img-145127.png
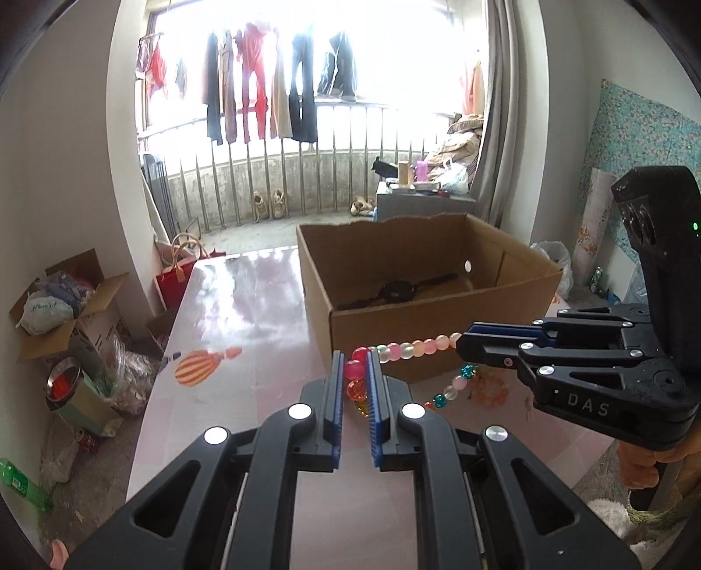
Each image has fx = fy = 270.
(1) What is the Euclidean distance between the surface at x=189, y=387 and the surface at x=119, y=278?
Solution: 0.810 m
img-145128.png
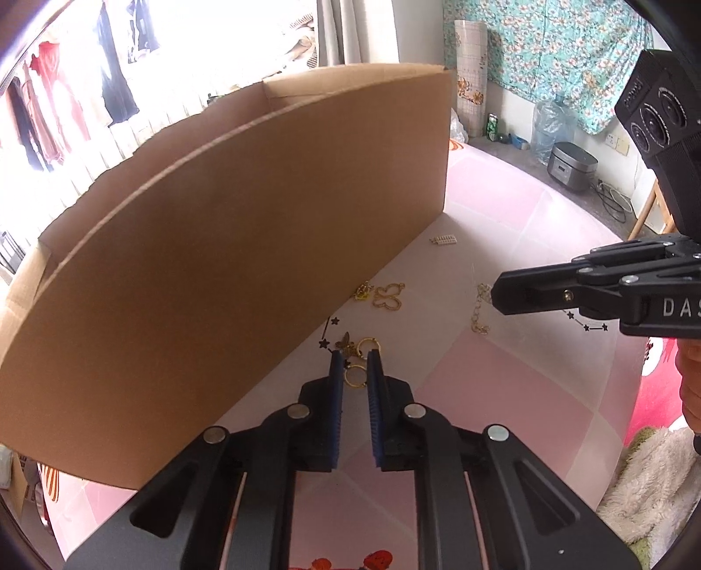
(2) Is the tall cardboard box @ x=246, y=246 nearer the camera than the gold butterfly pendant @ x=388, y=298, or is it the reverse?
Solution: The tall cardboard box
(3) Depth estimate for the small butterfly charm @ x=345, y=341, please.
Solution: 0.138 m
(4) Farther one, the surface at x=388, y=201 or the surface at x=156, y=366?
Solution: The surface at x=388, y=201
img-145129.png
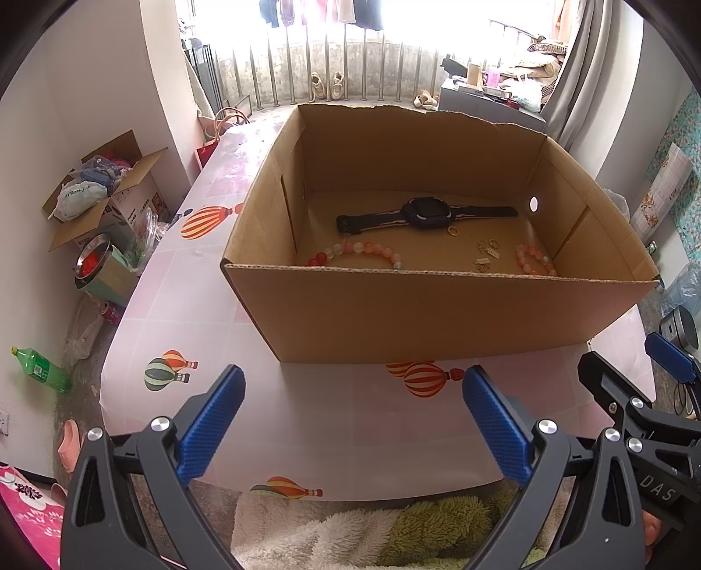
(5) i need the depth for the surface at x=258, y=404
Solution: 0.165 m
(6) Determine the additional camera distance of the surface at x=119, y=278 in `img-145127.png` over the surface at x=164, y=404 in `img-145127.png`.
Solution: 0.481 m
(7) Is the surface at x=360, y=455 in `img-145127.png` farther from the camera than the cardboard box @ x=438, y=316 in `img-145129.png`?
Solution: Yes
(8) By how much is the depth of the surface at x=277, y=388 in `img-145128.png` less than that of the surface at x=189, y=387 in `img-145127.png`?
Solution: 0.111 m
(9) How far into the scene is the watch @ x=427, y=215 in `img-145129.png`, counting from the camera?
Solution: 0.274 m
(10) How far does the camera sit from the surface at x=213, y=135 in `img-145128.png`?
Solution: 0.199 m
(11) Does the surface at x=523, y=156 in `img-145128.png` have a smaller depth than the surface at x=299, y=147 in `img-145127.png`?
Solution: Yes
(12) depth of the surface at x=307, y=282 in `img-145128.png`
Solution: 0.116 m
